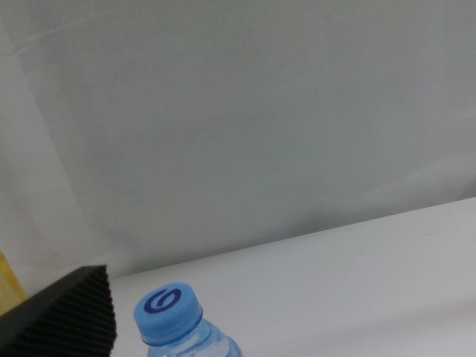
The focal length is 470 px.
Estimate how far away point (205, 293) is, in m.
0.526
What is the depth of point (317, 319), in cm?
43.8
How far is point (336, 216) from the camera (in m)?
0.603
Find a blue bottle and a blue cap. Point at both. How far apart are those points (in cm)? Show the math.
Blue bottle: at (179, 335), depth ≈ 22.4 cm
Blue cap: at (168, 310), depth ≈ 22.5 cm
Gap in the image plane ≈ 1.3 cm
Depth gap = 22.5 - 22.4 = 0.1 cm
Straight-line distance = √(gap in the image plane² + depth gap²) = √(1.3² + 0.1²) = 1.3 cm
